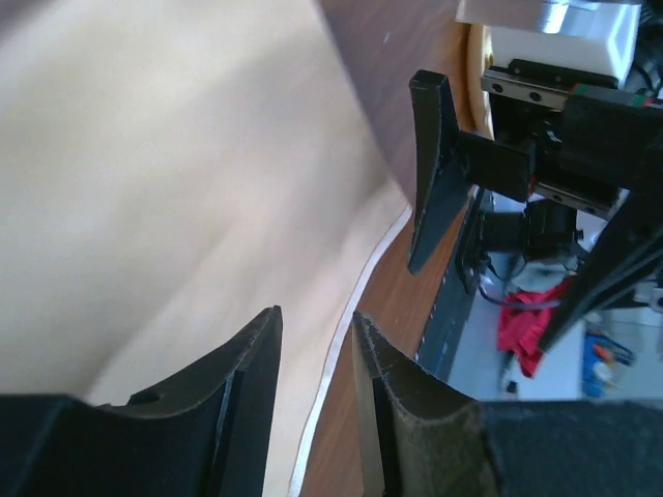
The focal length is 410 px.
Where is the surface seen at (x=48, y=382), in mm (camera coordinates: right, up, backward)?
(-98, -44, -135)

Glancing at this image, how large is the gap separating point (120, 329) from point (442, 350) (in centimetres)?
41.8

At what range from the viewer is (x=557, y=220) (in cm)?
52.0

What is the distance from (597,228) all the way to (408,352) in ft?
0.915

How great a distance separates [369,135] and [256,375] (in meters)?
0.264

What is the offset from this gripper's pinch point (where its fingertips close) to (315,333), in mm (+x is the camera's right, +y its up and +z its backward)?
(-7, -30, -120)

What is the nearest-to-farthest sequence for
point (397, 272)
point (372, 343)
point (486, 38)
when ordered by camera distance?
point (372, 343), point (397, 272), point (486, 38)

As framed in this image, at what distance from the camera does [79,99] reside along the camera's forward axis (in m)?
0.141

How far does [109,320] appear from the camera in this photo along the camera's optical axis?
0.498ft

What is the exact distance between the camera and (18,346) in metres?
0.128

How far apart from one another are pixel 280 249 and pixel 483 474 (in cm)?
21.0

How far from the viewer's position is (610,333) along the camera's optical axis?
2.572 metres

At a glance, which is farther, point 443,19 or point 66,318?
point 443,19

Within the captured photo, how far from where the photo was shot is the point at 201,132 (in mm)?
185

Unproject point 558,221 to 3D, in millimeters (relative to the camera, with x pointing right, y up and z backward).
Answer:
(285, 40, -518)

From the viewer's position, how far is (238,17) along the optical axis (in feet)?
0.657

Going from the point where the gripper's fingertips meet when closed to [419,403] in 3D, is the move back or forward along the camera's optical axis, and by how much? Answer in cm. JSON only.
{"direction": "back", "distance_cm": 7.9}

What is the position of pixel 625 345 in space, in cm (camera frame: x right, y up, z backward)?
(178.8, -58.2, -248.6)

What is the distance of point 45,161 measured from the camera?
0.434ft

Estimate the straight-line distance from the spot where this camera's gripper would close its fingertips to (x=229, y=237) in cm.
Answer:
7.7

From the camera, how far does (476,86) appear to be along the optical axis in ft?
1.822

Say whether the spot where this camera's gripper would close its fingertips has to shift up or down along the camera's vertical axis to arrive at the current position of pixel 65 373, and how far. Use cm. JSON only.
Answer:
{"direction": "down", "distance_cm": 1.8}

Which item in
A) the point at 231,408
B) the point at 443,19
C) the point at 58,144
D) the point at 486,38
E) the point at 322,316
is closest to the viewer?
the point at 231,408

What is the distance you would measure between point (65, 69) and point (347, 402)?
0.270m

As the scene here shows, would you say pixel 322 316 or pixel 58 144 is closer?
pixel 58 144

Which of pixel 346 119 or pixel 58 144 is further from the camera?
pixel 346 119

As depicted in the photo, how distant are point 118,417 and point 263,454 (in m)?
0.072
